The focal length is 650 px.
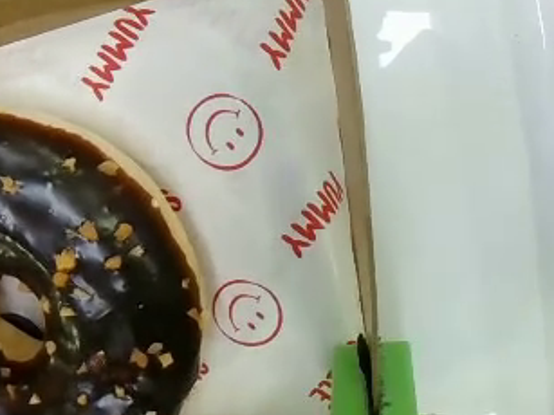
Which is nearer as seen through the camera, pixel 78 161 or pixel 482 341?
pixel 78 161

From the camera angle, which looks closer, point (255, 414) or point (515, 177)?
point (515, 177)

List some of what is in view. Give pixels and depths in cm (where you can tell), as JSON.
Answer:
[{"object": "chocolate donut", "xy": [26, 296]}, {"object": "paper box", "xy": [341, 80], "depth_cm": 13.2}]

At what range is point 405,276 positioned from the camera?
15.1cm

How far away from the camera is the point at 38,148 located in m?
0.133

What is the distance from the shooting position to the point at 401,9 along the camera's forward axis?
0.132 metres

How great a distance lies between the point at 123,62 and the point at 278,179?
0.044 meters

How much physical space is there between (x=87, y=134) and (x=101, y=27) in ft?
0.081

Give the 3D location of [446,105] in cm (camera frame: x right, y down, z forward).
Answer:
(3.7, -2.2, 13.8)

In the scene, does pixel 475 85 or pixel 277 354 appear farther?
pixel 277 354

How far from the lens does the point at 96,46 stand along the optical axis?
0.469 ft

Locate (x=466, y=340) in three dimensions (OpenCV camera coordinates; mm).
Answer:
(46, 33, 154)

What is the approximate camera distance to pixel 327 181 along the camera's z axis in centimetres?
14.5

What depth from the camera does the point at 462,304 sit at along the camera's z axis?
5.97 inches

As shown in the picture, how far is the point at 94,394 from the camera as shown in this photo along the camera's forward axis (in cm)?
13.8

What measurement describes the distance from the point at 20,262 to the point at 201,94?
54 millimetres

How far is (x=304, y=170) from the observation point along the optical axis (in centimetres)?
14.5

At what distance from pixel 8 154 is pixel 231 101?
5.0cm
